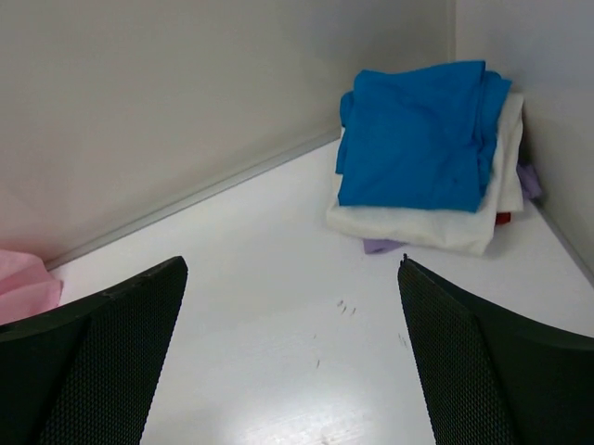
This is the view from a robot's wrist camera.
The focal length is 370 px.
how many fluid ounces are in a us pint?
16 fluid ounces
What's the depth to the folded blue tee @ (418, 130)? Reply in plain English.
The folded blue tee @ (418, 130) is at a depth of 466mm.
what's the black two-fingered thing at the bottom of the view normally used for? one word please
grasping
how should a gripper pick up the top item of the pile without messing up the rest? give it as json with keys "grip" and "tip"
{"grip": "pinch the folded edge of the top layer gently", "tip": "lift slowly straight up so the layers below stay put"}
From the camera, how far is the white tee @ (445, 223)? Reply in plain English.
From where the picture was taken, the white tee @ (445, 223) is about 452mm away.
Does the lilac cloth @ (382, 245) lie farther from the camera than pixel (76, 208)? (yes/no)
no
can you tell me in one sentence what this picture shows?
a black two-fingered gripper is over a shiny white surface with a stack of folded fabric in the far corner and a bit of pink fabric at the left edge.
